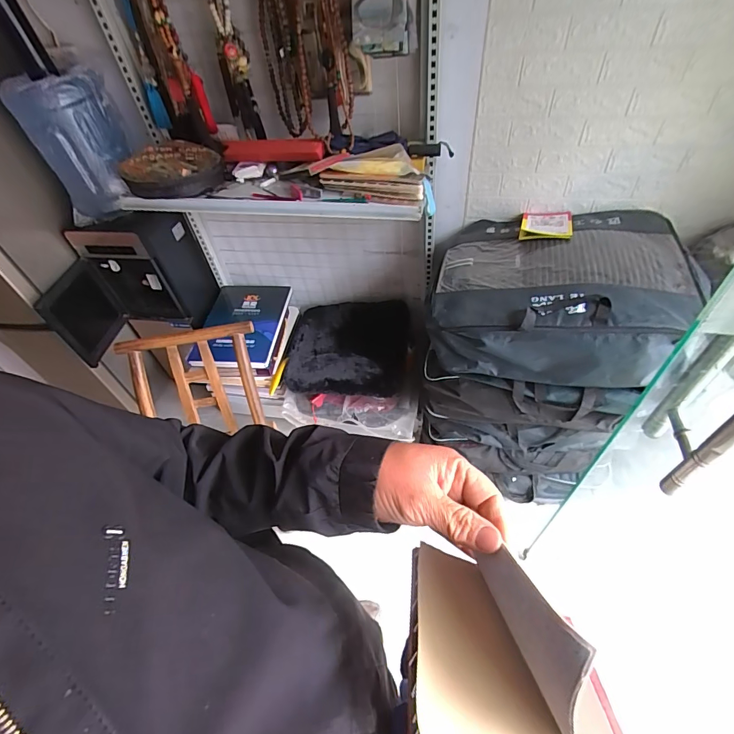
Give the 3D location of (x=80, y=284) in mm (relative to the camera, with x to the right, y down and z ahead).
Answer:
(-1102, -317, 1544)

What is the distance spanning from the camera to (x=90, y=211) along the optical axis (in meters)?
1.321

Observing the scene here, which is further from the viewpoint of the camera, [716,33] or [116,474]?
[716,33]

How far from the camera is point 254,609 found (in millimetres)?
252

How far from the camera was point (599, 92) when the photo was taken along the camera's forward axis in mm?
989

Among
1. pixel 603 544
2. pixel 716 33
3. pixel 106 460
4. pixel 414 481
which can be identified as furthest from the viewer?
pixel 603 544

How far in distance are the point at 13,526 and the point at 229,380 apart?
1.443 m

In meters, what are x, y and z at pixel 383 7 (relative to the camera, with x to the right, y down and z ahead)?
(0.036, -0.774, 0.854)

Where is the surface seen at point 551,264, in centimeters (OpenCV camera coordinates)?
(50.7, -28.2, 109.4)

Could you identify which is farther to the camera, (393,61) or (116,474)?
(393,61)

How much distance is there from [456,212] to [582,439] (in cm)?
86.5

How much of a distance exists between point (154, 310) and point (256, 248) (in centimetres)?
49.2

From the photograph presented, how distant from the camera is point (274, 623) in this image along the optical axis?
25.7 centimetres

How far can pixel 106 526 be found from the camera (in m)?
0.212

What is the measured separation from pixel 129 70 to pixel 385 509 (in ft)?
4.725

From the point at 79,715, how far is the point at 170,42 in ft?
4.474

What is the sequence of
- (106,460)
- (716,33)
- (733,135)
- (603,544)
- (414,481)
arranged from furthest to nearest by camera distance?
(603,544), (733,135), (716,33), (414,481), (106,460)

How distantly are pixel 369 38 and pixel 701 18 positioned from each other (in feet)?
2.311

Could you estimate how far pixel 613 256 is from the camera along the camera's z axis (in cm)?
104.9

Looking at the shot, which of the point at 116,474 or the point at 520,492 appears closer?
the point at 116,474

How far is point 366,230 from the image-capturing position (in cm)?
149.5

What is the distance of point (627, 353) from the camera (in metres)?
0.927

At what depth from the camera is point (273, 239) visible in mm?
1624
